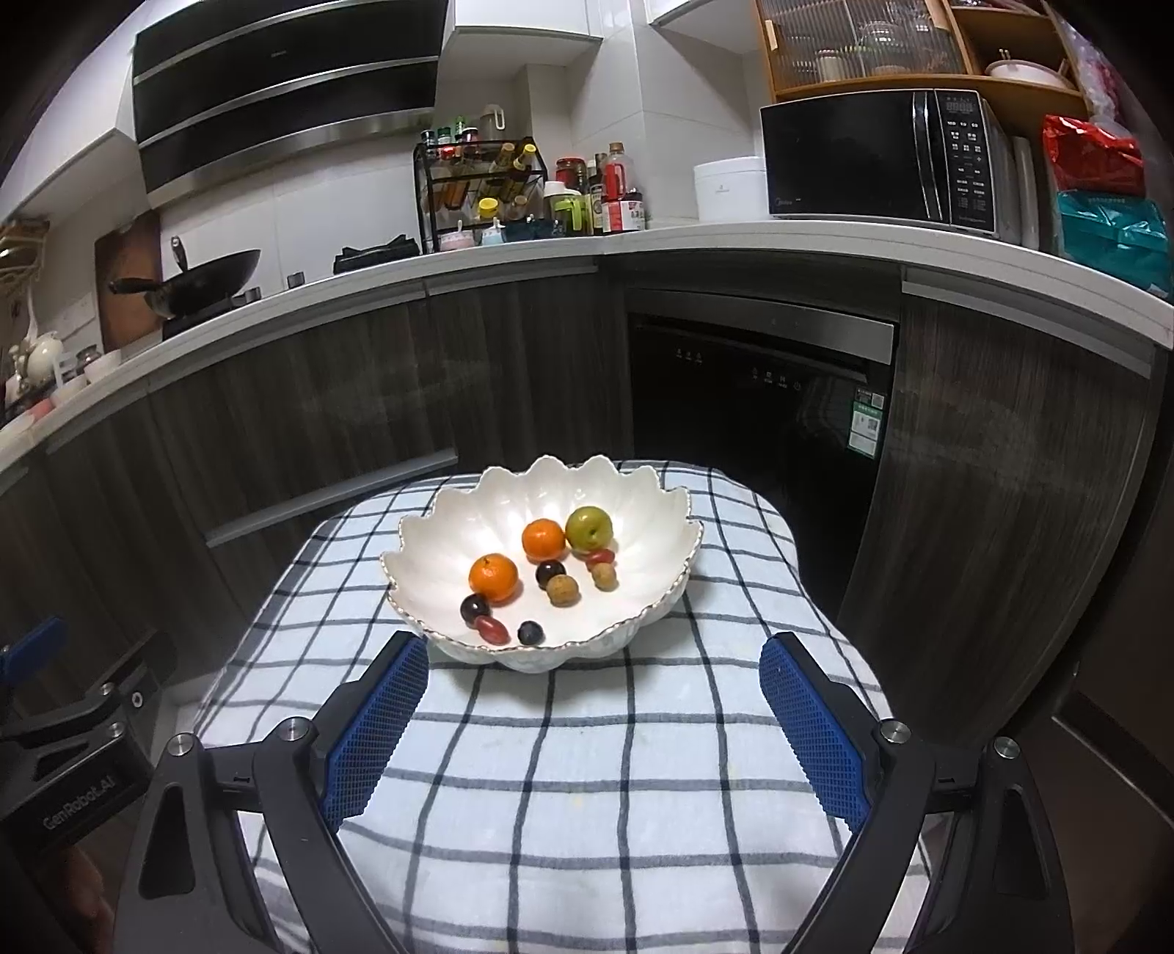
In this shot, the vertical image direction of the checked cloth near (629,800) with respect to the spice rack near (454,173) is down.
Horizontal centring requires the dishwasher to move toward the left.
the depth move for the white scalloped bowl near (467,525) to reach the checked cloth near (629,800), relative to the camera, is closer
camera-frame move from the checked cloth near (629,800) to the green apple near (588,528): 2.7 centimeters to the left, 15.8 centimeters up and 19.7 centimeters forward
Pushing the spice rack near (454,173) to the green apple moves it, in depth from the camera, closer
The green apple near (588,528) reaches the microwave near (825,173) after moving, by the camera's directions, 39.2 centimeters to the right, 57.5 centimeters up and 9.6 centimeters forward.
Since the spice rack near (454,173) won't move, the dishwasher must go to the left in the image to meet it.
